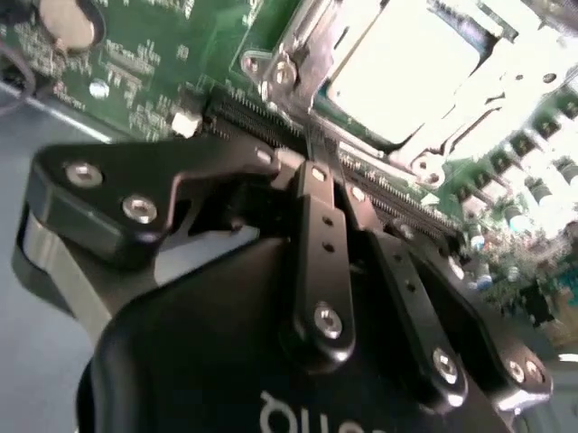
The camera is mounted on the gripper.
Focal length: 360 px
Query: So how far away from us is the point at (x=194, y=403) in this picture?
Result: Depth: 0.052 m.
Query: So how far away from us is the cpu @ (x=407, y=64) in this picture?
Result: Depth: 0.126 m.
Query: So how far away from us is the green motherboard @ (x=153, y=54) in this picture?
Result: Depth: 0.143 m.
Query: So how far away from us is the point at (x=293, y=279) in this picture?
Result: Depth: 0.077 m.
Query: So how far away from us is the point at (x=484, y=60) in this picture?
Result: Depth: 0.124 m.
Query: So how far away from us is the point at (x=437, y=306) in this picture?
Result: Depth: 0.109 m.
